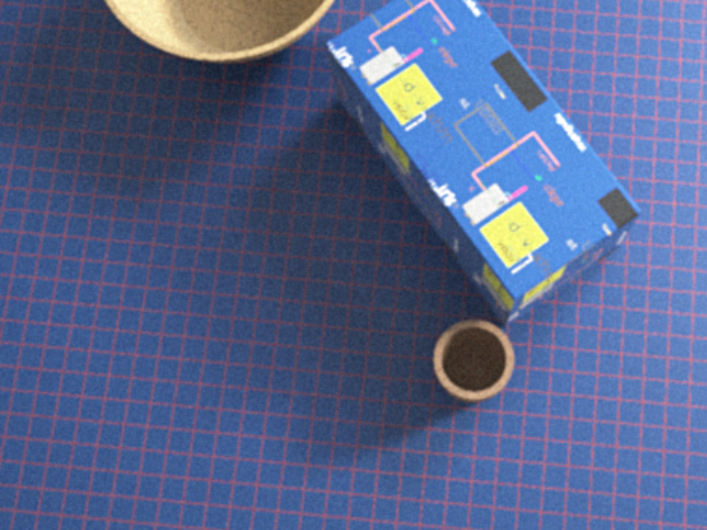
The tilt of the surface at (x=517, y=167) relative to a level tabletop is 0 degrees.
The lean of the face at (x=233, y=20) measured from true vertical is 90 degrees.
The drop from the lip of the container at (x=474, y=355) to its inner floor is 27 mm.
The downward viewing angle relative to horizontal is 75 degrees.
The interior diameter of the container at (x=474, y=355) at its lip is 28 mm.
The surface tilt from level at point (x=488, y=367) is 0 degrees.
